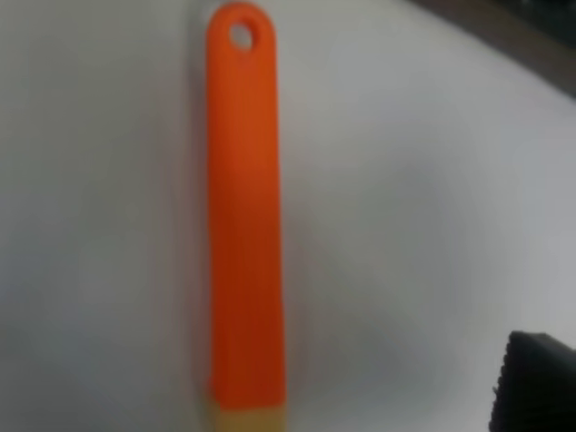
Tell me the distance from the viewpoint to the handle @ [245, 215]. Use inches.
about 5.3in
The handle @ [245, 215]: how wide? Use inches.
about 0.6in
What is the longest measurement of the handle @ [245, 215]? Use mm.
about 81mm
